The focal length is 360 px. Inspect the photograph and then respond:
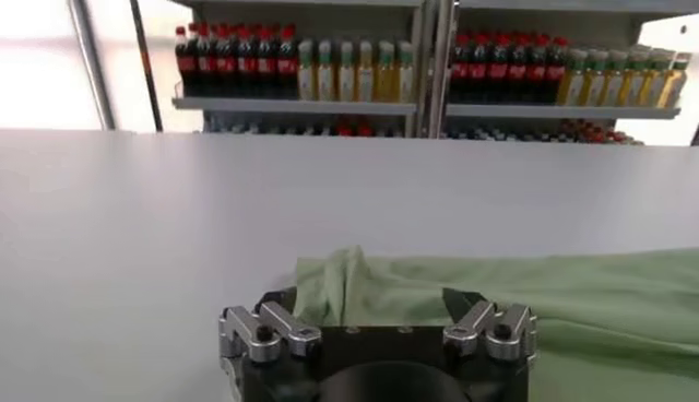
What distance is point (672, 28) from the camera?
145.9cm

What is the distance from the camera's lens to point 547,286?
28.9cm

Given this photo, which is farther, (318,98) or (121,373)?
(318,98)

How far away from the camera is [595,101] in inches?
51.93

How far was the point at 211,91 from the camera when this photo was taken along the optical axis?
1299 millimetres

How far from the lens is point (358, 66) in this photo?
1273 millimetres

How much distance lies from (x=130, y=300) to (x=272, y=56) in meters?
1.15

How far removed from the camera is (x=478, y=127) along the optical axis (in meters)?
1.54

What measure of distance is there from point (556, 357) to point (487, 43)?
1283 mm

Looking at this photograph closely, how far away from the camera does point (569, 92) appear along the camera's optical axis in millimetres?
1304

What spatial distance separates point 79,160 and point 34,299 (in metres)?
0.33

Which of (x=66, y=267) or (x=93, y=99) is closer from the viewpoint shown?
(x=66, y=267)

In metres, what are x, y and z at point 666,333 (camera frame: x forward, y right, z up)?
(0.237, 0.211, -0.084)

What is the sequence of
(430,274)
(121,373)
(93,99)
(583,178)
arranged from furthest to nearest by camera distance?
(93,99), (583,178), (430,274), (121,373)

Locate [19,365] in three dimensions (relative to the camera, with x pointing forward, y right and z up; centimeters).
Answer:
(22.0, -20.3, -9.7)

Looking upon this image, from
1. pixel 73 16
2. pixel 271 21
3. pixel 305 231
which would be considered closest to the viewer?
pixel 305 231

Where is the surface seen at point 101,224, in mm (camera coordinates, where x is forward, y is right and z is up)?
(369, -257, -18)

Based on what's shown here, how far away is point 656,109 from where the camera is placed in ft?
4.32

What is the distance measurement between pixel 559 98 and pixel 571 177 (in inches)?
39.99

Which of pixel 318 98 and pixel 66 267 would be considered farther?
pixel 318 98

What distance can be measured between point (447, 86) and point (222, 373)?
3.835ft

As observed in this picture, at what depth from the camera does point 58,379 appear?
0.21 meters

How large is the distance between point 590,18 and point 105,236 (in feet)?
6.19
